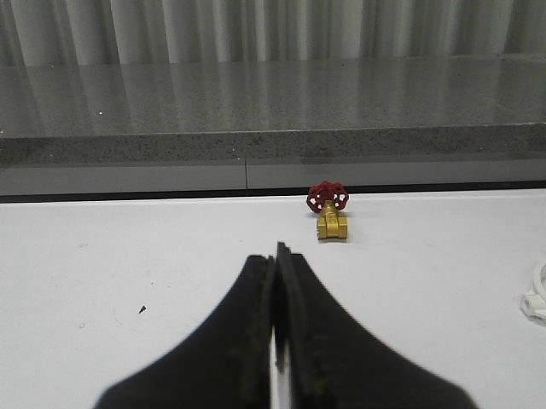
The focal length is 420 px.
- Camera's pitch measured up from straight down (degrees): 62
